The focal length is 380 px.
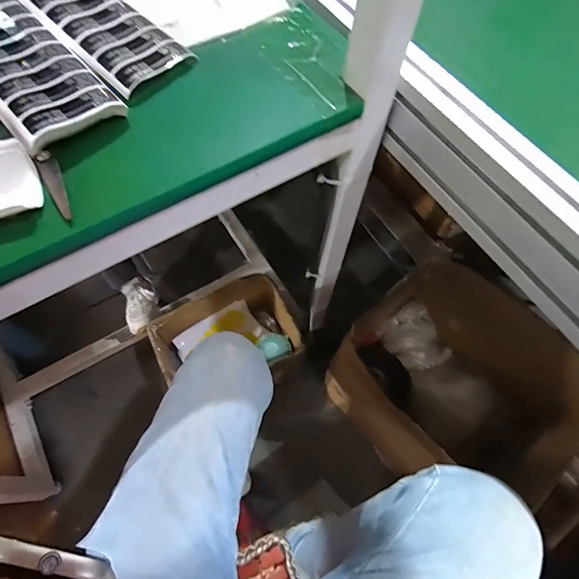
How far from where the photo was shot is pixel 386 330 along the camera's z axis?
991 millimetres

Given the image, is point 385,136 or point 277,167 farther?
point 385,136

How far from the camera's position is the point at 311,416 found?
102.5 cm

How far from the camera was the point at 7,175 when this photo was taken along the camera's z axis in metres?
0.318

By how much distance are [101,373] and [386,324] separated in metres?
0.801

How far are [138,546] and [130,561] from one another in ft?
0.046

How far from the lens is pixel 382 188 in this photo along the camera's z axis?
3.784ft

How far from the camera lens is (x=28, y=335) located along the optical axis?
41.38 inches

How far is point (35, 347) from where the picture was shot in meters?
1.090

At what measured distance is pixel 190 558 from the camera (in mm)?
368

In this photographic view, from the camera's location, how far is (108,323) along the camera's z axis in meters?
1.217

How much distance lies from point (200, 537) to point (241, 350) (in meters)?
0.218

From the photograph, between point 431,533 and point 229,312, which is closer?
point 431,533

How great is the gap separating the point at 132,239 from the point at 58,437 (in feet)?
2.888

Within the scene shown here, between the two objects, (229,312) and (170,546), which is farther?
(229,312)

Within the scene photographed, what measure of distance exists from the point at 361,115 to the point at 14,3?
0.378 metres

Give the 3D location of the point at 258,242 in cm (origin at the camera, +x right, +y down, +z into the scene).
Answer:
(-10.8, -15.7, 128.9)

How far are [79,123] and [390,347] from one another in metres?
0.853

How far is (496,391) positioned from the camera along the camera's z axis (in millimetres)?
856

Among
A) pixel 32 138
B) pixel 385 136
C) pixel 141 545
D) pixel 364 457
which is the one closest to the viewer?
pixel 32 138

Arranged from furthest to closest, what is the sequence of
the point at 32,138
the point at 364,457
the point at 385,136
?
the point at 364,457 > the point at 385,136 > the point at 32,138

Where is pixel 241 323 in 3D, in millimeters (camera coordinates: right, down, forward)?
(-141, 99, 1064)

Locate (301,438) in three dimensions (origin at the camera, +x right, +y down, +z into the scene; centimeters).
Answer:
(3.2, 40.5, 99.9)
